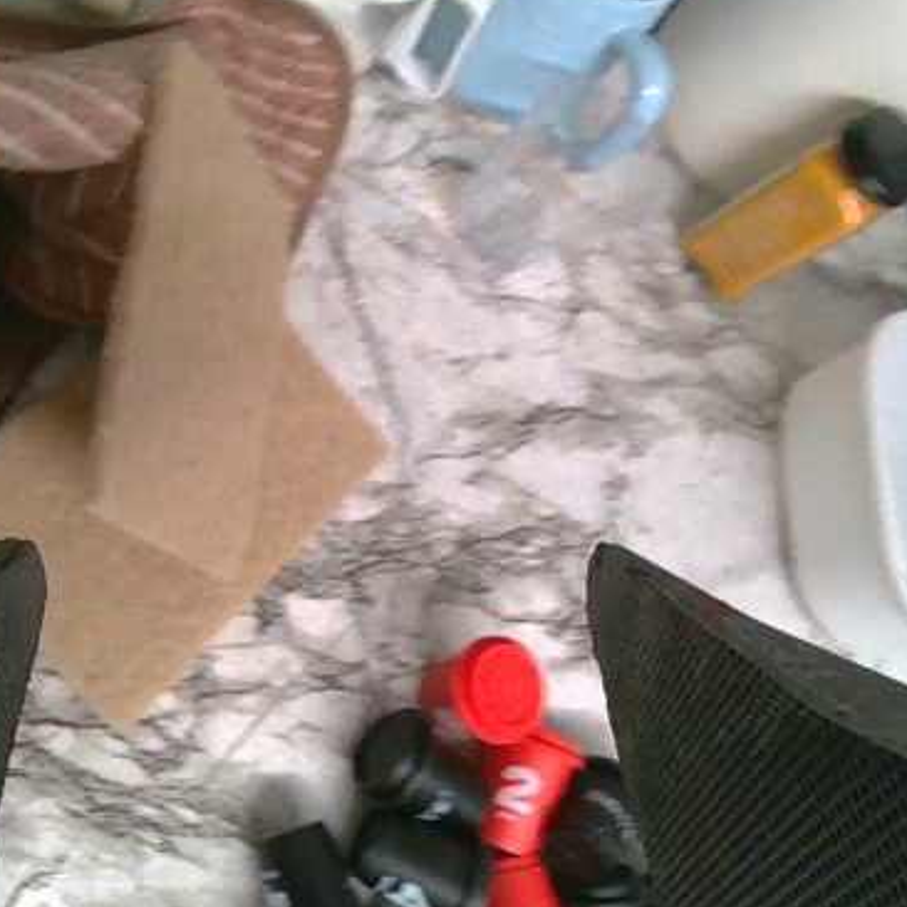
To grasp the red coffee capsule at pixel x=529, y=774, the gripper must open about one inch.
The depth of the red coffee capsule at pixel x=529, y=774 is thirteen inches.
